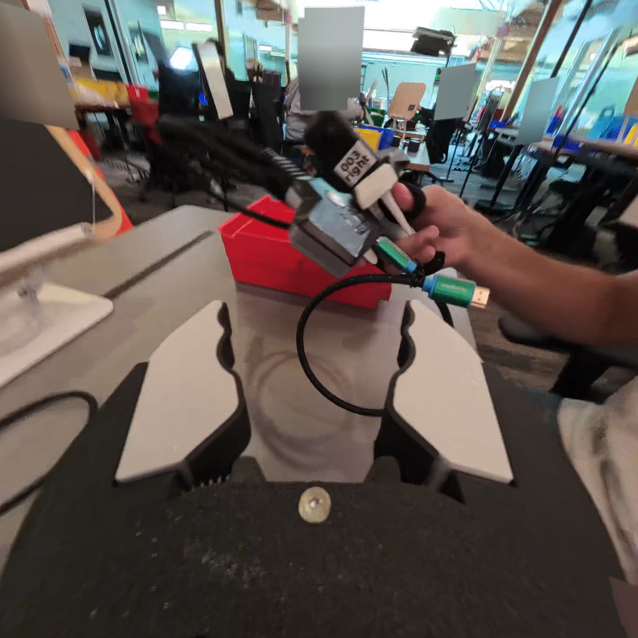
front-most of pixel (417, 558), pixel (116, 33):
pixel (417, 558)
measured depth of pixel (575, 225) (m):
2.43
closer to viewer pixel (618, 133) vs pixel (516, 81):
pixel (618, 133)
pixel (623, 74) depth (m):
2.47
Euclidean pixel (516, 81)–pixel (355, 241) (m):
6.77
